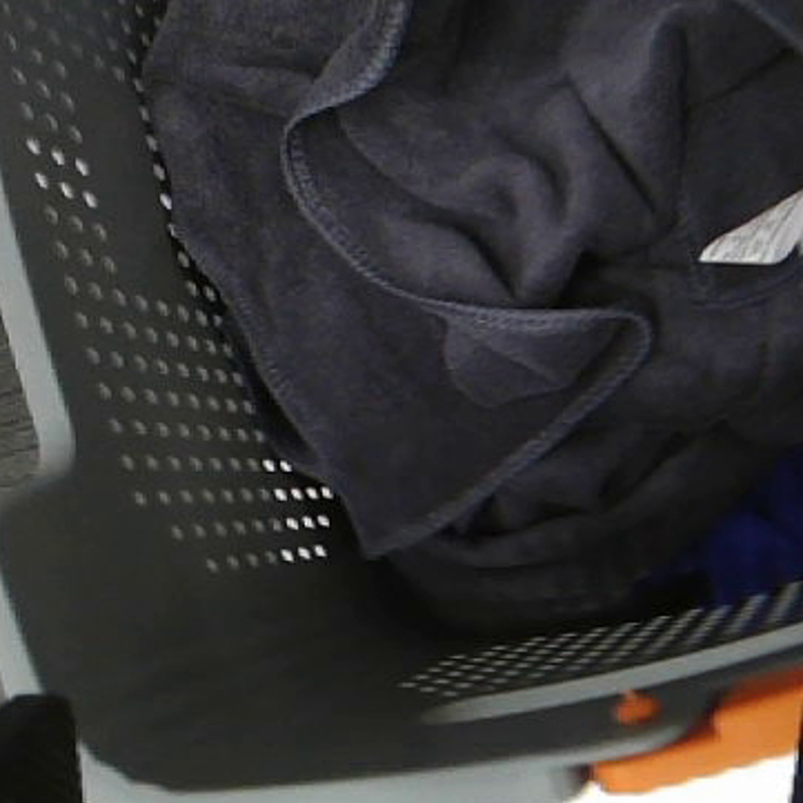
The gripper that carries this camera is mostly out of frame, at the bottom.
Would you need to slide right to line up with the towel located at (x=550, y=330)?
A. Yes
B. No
A
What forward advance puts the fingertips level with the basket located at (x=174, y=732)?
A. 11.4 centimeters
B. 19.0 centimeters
A
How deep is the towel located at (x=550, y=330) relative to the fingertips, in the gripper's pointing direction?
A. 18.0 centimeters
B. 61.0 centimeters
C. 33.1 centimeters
A
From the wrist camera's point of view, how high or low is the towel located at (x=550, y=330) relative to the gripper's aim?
Up 0.8 centimeters.
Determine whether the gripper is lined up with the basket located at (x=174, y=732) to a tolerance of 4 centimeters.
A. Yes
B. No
B
